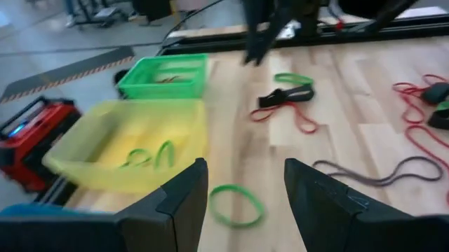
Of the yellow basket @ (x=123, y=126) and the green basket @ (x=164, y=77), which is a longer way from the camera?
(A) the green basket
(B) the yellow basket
A

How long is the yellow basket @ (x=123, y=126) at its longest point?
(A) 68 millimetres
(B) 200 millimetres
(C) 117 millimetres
B

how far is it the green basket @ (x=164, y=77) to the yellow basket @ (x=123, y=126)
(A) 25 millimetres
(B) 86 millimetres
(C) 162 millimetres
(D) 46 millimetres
C

